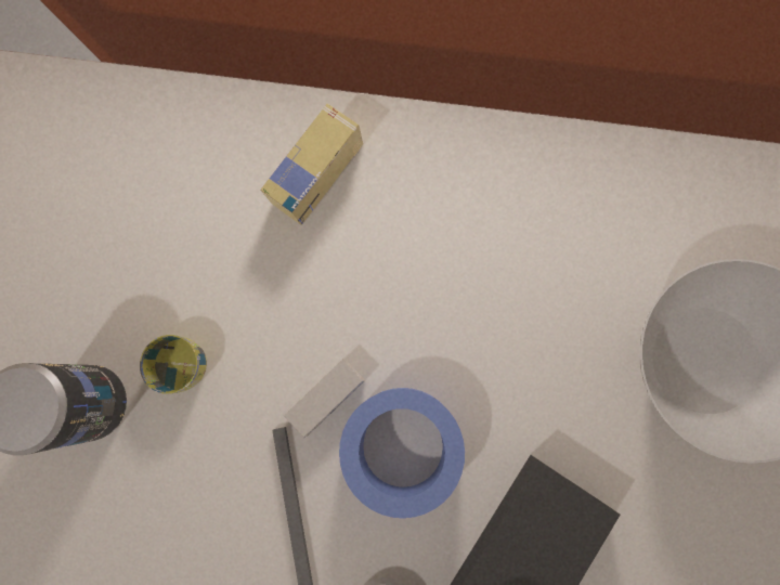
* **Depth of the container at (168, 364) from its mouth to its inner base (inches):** 1
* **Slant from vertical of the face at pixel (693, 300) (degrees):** 33
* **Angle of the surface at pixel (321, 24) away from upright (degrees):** 0
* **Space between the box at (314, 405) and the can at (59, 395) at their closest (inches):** 6
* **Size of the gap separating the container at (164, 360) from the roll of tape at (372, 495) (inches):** 6
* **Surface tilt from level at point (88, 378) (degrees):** 90
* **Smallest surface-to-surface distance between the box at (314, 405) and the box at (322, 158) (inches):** 6
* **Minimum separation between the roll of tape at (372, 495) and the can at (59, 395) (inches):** 9
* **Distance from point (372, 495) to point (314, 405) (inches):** 4
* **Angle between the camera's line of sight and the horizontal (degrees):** 82
